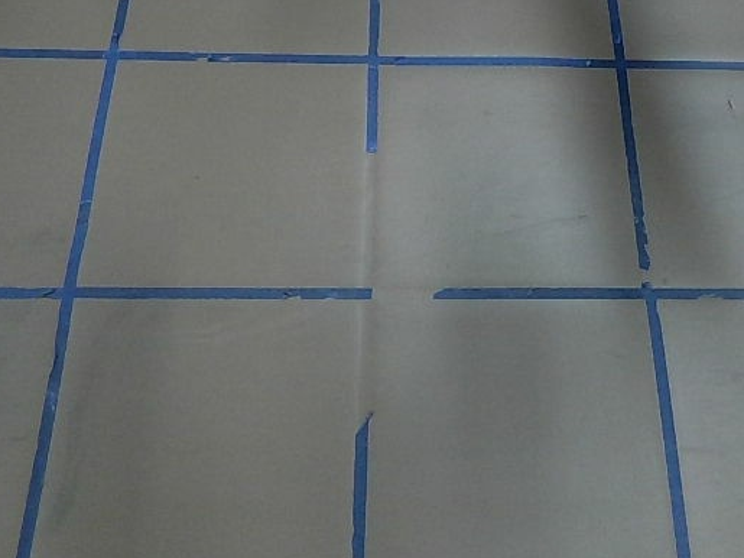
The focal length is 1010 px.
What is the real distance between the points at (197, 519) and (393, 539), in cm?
14.8
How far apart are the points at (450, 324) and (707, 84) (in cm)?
35.4
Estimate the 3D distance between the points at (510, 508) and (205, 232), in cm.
34.3
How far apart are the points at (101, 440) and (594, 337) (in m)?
0.40
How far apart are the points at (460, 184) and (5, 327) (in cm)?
39.9
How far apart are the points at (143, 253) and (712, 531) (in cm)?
51.4
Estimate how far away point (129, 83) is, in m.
0.95
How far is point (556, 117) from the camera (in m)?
0.94
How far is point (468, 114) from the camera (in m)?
0.94
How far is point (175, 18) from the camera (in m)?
0.98
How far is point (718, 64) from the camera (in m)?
0.99
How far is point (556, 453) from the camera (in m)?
0.80
